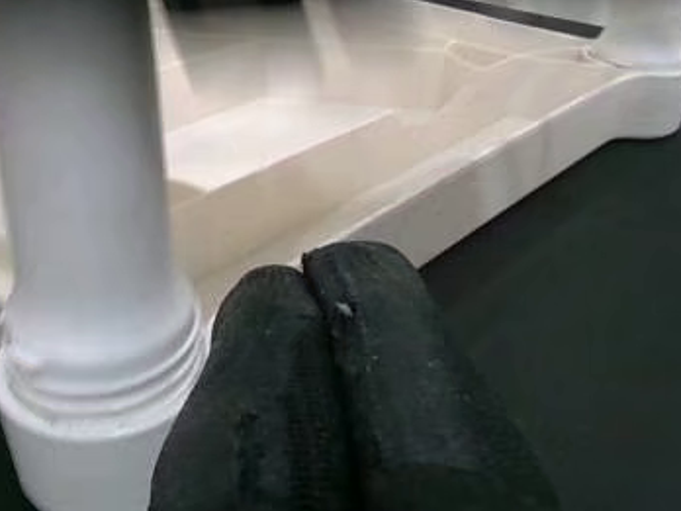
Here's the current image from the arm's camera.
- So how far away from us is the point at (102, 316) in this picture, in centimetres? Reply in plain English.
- Seen from the camera, the point at (102, 316) lies at a depth of 17.6 centimetres.
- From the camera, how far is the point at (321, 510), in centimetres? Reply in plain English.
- The distance between the lens and the point at (321, 510) is 6.2 centimetres.
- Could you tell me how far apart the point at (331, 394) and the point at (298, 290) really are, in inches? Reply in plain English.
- The straight-line distance between the point at (331, 394) and the point at (298, 290) is 0.7 inches.
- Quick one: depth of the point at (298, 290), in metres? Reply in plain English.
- The point at (298, 290) has a depth from the camera of 0.085 metres.
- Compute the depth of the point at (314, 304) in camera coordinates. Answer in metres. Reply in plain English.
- The point at (314, 304) sits 0.083 metres from the camera.
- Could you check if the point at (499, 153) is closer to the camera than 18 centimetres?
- No.
